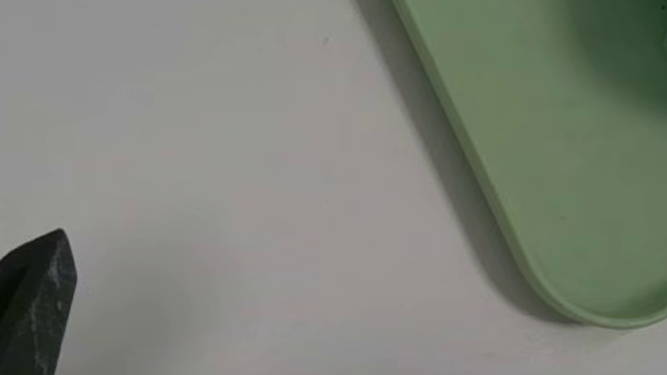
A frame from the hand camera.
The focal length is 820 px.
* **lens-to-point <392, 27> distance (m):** 0.258
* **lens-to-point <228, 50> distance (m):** 0.245
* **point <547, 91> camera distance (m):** 0.261
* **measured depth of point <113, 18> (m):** 0.239
